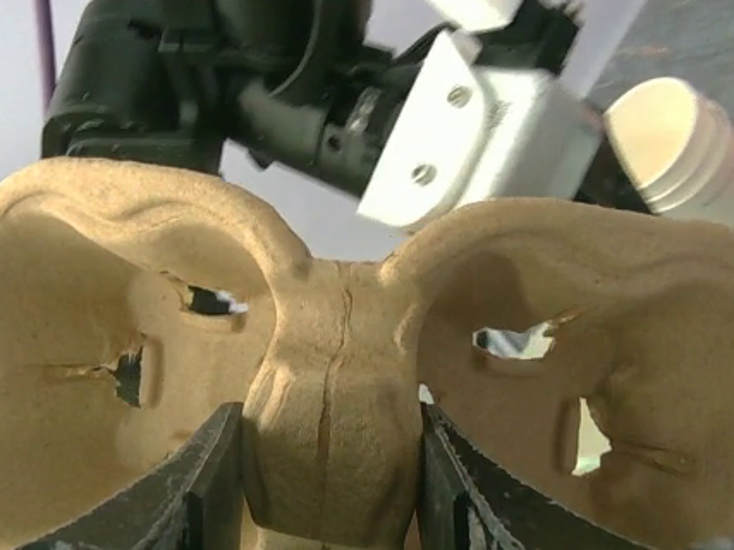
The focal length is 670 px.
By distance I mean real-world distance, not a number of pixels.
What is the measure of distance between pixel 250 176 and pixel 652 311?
26.46 inches

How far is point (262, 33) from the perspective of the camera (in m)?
0.228

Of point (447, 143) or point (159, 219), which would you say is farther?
point (447, 143)

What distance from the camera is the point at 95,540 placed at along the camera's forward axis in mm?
73

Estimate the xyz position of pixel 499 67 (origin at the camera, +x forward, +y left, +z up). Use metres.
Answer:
(0.162, -0.031, 0.048)

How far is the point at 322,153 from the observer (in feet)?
0.842

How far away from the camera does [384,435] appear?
0.403 feet

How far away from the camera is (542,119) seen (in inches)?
6.10

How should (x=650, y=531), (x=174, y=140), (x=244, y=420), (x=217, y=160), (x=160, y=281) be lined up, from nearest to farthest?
(x=244, y=420)
(x=650, y=531)
(x=160, y=281)
(x=174, y=140)
(x=217, y=160)

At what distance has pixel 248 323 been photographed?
17.7cm

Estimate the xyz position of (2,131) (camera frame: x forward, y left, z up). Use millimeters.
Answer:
(705, 386, 152)

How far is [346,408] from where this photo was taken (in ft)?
0.404

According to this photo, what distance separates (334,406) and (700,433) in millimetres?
88

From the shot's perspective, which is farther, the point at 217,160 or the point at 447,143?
the point at 217,160

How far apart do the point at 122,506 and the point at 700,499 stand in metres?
0.127

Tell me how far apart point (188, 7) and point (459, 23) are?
0.110 m

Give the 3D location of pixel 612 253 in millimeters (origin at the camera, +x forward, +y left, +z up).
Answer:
(135, -49, 4)

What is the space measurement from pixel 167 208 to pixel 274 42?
0.111 metres

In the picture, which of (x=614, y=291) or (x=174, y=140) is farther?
(x=174, y=140)

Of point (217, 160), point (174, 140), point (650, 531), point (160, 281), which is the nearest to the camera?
point (650, 531)

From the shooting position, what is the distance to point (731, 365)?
14.7 centimetres

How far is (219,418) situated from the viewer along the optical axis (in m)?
0.128
